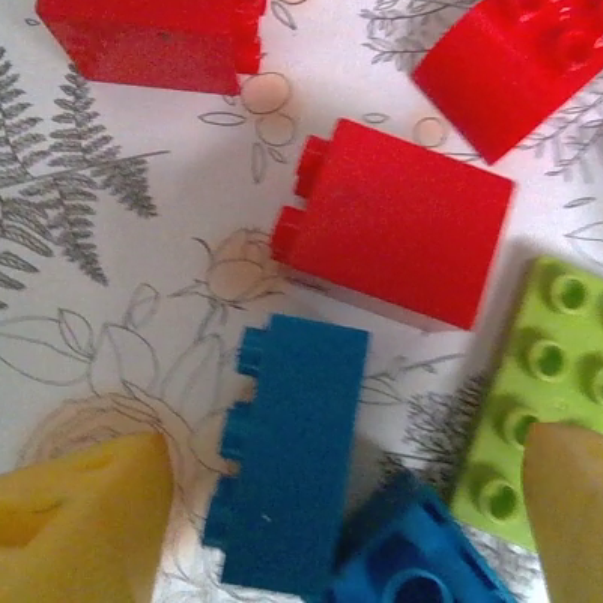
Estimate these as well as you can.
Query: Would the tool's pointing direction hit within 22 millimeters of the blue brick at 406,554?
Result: Nope
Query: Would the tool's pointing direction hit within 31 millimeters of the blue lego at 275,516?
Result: Yep
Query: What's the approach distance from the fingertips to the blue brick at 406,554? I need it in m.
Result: 0.009
